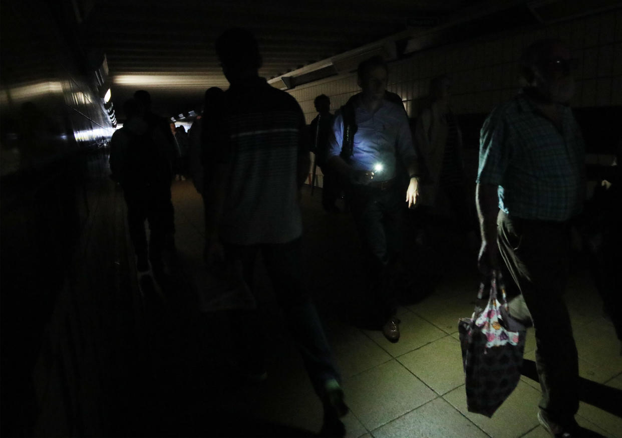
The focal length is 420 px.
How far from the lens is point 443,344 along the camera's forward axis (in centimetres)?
297

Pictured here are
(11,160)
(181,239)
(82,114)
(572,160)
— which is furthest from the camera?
(181,239)

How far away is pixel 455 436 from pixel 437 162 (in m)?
3.38

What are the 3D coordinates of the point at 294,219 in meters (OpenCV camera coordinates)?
(-0.09, 0.00, 2.25)

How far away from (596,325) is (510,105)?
2.11m

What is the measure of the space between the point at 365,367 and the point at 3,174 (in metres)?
2.33

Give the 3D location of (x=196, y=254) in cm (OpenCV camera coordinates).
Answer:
(-149, 46, 548)

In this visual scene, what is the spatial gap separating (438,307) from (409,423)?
59.8 inches

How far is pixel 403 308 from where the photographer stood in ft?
11.8

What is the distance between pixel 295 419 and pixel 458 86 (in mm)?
5276

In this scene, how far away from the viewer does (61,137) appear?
191 centimetres

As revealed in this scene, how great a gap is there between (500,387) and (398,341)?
1.03 m

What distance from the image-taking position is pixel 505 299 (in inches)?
80.6

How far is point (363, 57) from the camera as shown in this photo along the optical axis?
764 cm

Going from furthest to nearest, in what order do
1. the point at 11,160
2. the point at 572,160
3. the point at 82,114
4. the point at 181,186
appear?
1. the point at 181,186
2. the point at 82,114
3. the point at 572,160
4. the point at 11,160

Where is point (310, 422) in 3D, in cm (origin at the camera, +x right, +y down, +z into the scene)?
(0, 107, 224)

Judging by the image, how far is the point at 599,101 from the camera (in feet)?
14.6

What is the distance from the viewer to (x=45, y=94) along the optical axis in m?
1.66

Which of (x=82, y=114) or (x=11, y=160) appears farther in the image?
(x=82, y=114)

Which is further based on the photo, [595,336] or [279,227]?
[595,336]

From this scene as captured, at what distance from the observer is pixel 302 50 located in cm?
833

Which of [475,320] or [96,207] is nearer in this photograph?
[475,320]

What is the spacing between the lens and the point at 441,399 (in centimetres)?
237
